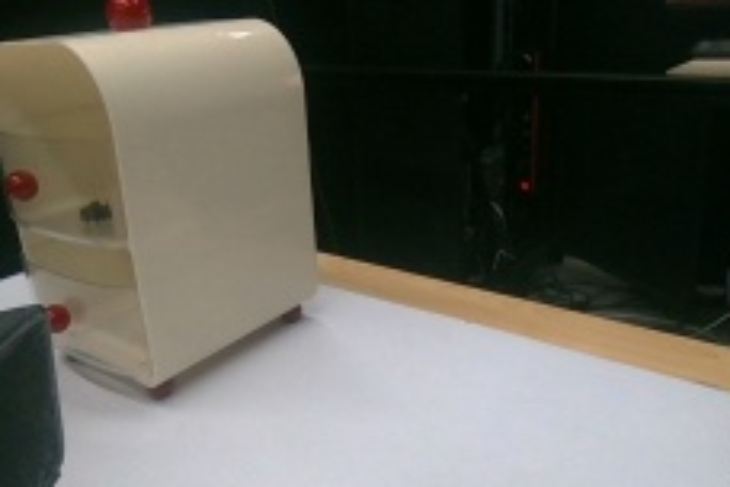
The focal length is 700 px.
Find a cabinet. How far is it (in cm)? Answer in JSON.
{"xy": [171, 187], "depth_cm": 39.0}
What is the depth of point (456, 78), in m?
1.24
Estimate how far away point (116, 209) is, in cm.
37.3
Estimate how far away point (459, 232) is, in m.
1.73
